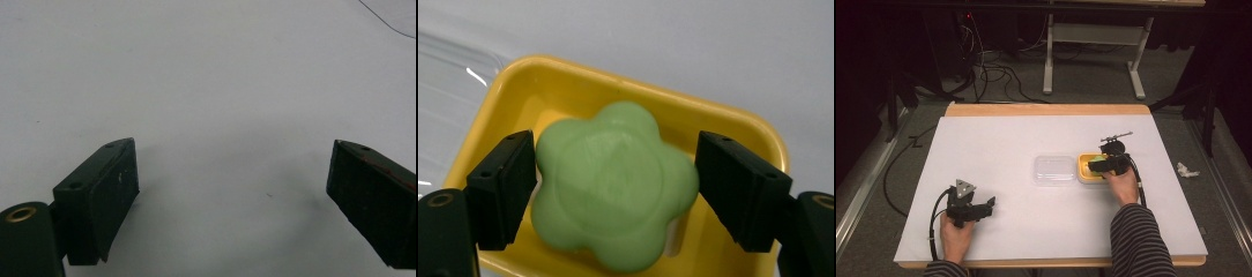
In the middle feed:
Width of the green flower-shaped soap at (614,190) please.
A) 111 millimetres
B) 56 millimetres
B
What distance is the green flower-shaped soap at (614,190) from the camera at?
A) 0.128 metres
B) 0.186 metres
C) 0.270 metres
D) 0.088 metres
D
